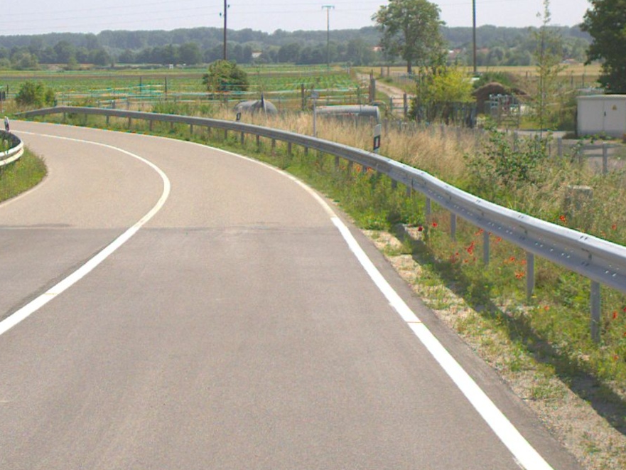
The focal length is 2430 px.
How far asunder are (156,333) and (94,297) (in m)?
3.46

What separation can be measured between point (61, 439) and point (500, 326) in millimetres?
7679

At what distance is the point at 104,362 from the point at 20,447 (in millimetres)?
4088

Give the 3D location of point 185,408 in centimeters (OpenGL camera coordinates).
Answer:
(-70, -94, -1325)

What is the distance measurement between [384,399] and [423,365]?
192 cm

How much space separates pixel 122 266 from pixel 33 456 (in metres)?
14.4

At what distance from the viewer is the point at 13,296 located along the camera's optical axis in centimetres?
2118

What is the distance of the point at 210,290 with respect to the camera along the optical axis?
73.3 ft

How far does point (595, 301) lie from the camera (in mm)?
19975

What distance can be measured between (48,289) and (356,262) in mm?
5585

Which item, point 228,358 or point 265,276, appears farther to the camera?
point 265,276

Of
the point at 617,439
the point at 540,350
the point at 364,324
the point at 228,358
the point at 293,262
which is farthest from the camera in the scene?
the point at 293,262

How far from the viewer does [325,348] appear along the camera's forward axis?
17149mm

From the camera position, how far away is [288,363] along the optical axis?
15.8 meters

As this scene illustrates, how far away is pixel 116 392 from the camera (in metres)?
13.9

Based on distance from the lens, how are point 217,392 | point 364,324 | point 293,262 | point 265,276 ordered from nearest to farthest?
point 217,392 → point 364,324 → point 265,276 → point 293,262

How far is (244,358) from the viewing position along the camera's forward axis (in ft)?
52.7

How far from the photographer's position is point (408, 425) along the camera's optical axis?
41.9ft

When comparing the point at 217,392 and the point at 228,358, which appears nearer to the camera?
the point at 217,392

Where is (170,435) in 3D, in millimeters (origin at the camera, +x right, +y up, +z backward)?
(-708, -984, -12076)

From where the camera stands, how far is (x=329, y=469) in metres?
11.1

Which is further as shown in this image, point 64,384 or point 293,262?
point 293,262

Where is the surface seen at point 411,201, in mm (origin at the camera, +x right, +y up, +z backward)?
(1429, 482, -35361)
